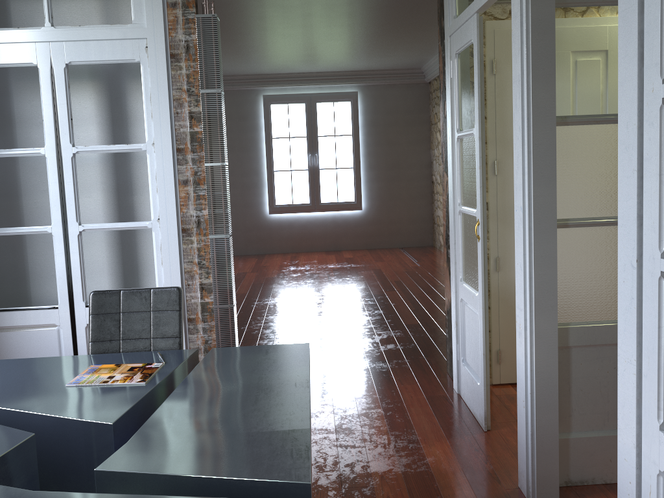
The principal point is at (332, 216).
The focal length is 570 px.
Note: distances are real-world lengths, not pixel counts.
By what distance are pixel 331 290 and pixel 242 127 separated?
13.2 ft

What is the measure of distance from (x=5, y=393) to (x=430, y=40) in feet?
21.3

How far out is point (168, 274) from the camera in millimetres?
3217

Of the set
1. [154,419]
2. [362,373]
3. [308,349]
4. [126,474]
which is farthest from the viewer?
[362,373]

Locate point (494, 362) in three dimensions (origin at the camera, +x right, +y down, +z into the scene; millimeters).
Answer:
(1037, 928, 3667)

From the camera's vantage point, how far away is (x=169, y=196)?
10.4 ft

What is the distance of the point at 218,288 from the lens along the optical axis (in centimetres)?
321

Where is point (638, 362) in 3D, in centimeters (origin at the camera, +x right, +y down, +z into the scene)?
(83, 40, 156)

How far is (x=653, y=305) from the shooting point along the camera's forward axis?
4.87 ft

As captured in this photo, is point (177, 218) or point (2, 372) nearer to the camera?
point (2, 372)

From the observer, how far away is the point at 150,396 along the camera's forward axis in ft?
6.88

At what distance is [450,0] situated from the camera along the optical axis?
334 centimetres

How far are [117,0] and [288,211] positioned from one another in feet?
20.9

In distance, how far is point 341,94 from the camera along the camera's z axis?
375 inches

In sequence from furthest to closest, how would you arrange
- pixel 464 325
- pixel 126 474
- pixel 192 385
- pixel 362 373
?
pixel 362 373 → pixel 464 325 → pixel 192 385 → pixel 126 474

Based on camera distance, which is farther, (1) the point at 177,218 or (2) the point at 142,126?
(2) the point at 142,126

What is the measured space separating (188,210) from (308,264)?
5.43 meters

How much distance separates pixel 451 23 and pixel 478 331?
1.77m

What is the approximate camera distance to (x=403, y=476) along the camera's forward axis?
8.75 ft

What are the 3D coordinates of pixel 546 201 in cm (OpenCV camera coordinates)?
(86, -6, 232)

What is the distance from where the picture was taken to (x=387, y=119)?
973 centimetres

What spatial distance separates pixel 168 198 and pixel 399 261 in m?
5.69
